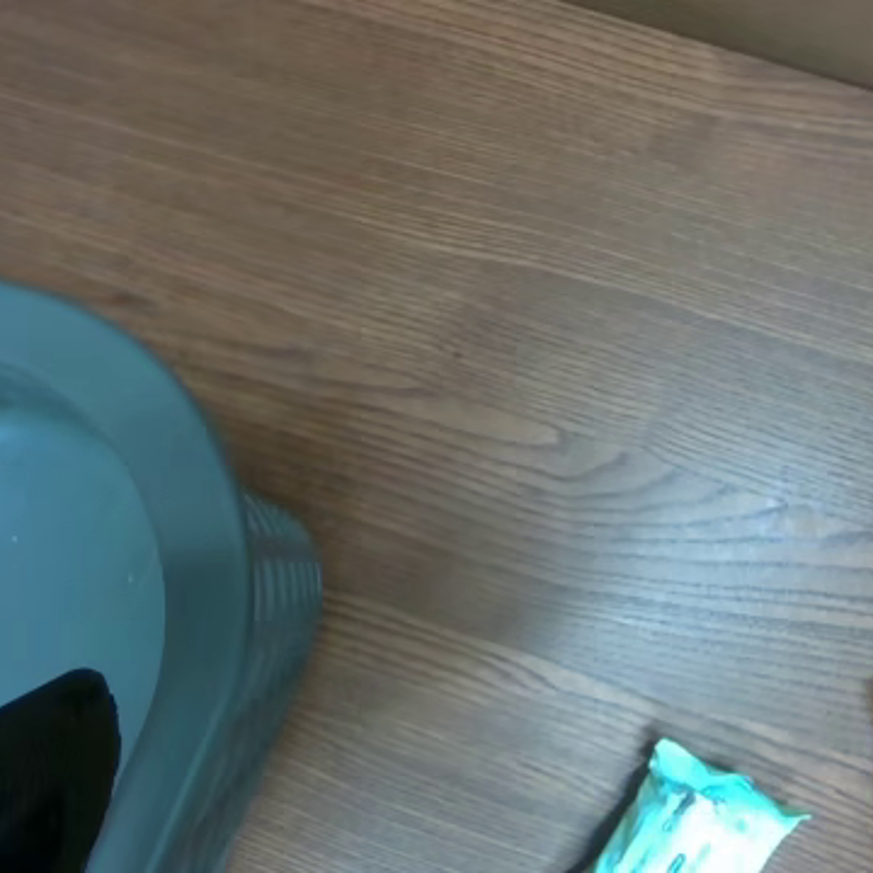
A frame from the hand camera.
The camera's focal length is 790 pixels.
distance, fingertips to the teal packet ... 34 cm
